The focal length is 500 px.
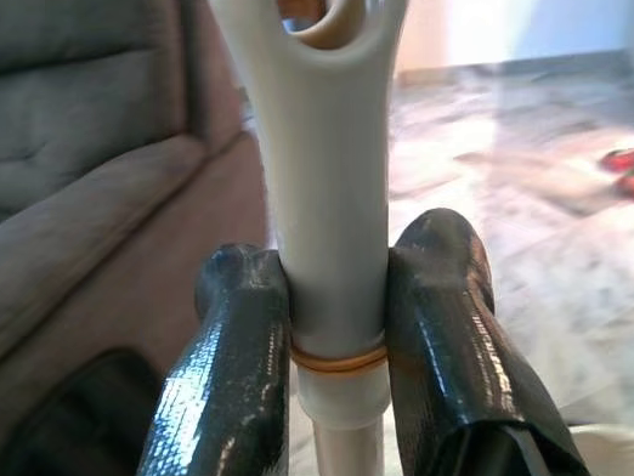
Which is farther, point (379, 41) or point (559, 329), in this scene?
point (559, 329)

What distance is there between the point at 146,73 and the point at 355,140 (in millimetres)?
937

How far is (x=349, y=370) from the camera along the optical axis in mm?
94

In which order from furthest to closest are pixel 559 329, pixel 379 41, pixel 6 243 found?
1. pixel 559 329
2. pixel 6 243
3. pixel 379 41

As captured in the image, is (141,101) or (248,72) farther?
(141,101)

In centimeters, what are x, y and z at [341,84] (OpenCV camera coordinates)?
(0.3, -2.1, 6.8)

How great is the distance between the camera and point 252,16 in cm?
6.3

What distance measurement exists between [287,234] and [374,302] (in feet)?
0.070

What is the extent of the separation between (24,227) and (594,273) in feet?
4.055

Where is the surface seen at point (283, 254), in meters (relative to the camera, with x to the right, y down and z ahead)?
(-0.006, 0.003, 0.088)

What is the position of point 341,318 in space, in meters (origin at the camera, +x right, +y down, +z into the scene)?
(0.004, 0.014, 0.089)

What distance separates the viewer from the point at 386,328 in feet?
0.304

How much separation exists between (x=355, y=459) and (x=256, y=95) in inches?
3.57

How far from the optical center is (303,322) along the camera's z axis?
9.0 centimetres

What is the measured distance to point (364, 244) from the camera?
8.6cm

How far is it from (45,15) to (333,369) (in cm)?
103.0

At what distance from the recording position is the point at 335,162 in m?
0.076

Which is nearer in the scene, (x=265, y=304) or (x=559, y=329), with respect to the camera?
(x=265, y=304)

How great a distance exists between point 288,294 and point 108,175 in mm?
864

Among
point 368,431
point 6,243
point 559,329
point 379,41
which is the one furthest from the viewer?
point 559,329

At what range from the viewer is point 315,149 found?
0.244ft

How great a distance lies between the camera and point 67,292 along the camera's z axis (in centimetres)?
77.5

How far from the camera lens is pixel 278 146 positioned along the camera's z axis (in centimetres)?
7.6
